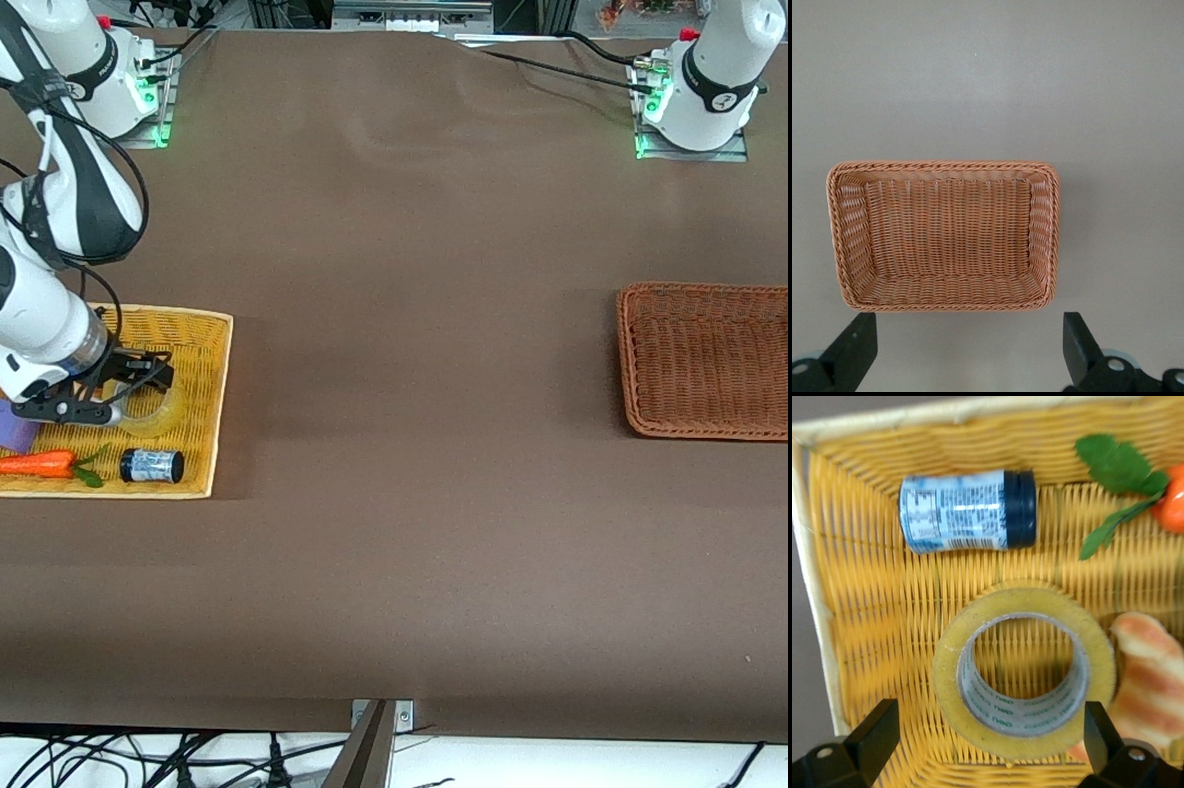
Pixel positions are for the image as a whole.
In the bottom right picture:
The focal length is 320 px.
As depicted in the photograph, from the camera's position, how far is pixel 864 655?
0.222 meters

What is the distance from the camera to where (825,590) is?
0.196 m

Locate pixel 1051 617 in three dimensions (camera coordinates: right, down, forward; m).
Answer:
(0.038, 0.015, 0.185)

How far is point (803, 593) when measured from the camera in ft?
0.866

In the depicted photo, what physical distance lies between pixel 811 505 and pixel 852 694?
0.392ft

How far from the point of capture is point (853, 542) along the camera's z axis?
212 mm

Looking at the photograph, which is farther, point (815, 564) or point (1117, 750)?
point (815, 564)

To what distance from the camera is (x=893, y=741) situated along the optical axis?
146 millimetres

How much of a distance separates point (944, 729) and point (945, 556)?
14.3 centimetres

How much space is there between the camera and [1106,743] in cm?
11.0

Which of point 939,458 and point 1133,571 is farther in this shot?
point 1133,571

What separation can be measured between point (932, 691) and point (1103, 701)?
0.437 ft

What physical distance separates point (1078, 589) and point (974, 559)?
0.262 feet

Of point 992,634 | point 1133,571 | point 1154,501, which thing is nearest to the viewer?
point 1154,501

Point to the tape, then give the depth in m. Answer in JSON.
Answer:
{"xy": [1024, 672], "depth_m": 0.248}

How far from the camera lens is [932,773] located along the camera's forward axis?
26.2cm

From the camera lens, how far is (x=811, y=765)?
4.11 inches

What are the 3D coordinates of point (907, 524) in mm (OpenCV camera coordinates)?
(-46, -39, 188)
